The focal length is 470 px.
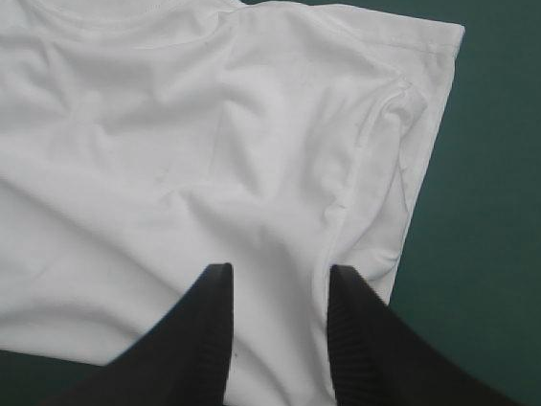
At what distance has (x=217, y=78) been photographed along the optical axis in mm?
343

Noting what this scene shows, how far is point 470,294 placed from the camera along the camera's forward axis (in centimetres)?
31.3

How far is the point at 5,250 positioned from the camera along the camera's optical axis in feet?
1.18

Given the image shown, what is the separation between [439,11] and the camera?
0.33 m

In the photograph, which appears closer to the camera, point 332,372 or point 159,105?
point 332,372

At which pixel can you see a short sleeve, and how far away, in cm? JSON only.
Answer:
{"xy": [400, 129], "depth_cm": 29.3}

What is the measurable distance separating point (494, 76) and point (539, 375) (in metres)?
0.20

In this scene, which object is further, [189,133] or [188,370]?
[189,133]

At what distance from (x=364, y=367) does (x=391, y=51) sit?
287 millimetres

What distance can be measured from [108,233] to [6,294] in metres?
0.09

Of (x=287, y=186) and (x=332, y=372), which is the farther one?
(x=287, y=186)

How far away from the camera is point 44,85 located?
1.197ft

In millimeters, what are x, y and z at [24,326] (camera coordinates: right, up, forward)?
(-176, -87, 349)

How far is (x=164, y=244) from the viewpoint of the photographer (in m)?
0.33

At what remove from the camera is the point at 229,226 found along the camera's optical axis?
32.2 cm

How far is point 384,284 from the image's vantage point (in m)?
0.32

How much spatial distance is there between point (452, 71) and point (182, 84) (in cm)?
19.2

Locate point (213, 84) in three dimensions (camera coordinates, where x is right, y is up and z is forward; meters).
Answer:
(-0.042, 0.087, 0.343)

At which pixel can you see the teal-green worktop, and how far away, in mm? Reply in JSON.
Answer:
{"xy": [515, 207], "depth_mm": 311}
